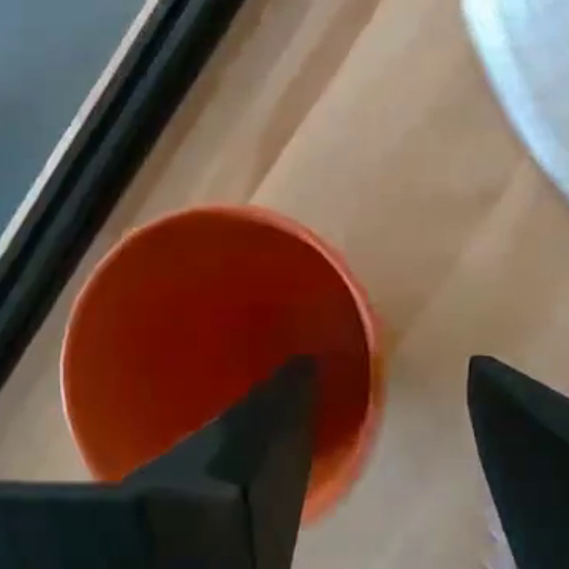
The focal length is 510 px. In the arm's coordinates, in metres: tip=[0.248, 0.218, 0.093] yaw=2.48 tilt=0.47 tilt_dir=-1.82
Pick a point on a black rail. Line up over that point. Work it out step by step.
Black rail: pixel (33, 255)
Going straight down, the gripper lands at: (430, 355)
Gap right in the picture ≈ -0.192 m
Gap up in the picture ≈ 0.048 m
Picture right, in the arm's axes = (cos(yaw), sin(yaw)) = (cos(2.48), sin(2.48)) = (-0.789, 0.614)
Picture up, in the arm's axes = (-sin(yaw), cos(yaw)) = (-0.614, -0.789)
Move = gap right × picture right + gap up × picture up = -0.192 × (-0.789, 0.614) + 0.048 × (-0.614, -0.789) = (0.122, -0.156) m
New position = tip + move = (0.248, 0.218) + (0.122, -0.156) = (0.370, 0.062) m
Distance to move = √(0.122² + (-0.156)²) = 0.198 m
Lined up to begin with (within 0.02 m)? 0.198 ≥ 0.02, so no
